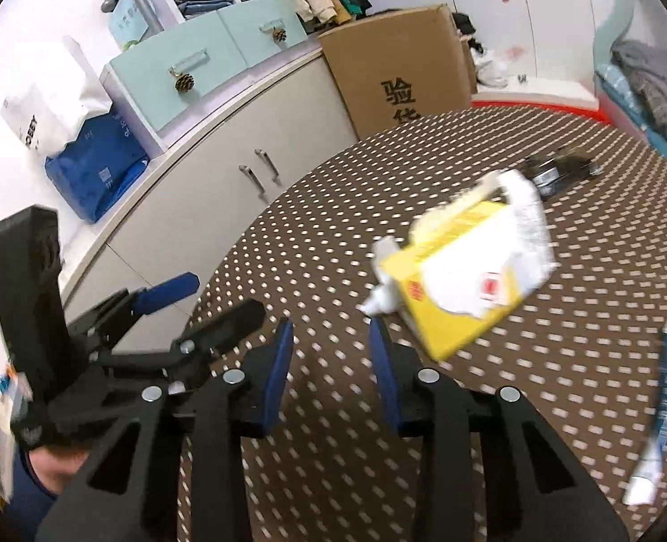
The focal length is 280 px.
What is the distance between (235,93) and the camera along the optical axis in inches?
25.92

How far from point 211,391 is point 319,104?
96.2 cm

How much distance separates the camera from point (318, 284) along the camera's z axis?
0.204 m

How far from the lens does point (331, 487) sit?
11.4cm

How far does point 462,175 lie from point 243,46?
2.691 feet

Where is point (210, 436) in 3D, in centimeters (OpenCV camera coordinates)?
(-3.0, 4.2, 5.5)

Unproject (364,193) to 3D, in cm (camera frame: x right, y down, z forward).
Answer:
(2.9, -7.2, 24.9)

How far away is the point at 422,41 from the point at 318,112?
1.428 ft

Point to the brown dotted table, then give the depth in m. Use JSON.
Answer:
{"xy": [554, 359], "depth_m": 0.108}

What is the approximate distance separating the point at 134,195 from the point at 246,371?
1.684 feet

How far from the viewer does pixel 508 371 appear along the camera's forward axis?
117mm

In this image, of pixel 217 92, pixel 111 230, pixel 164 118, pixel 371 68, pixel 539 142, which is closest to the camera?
pixel 539 142

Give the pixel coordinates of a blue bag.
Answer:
[96,170]

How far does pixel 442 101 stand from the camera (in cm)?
76.0

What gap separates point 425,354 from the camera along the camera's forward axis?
0.470 ft

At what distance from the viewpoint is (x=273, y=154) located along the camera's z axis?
705 mm

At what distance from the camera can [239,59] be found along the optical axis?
0.618 metres

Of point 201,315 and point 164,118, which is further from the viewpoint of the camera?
point 164,118

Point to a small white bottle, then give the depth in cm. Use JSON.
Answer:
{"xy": [381, 292], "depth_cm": 16.4}

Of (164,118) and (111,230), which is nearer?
(111,230)
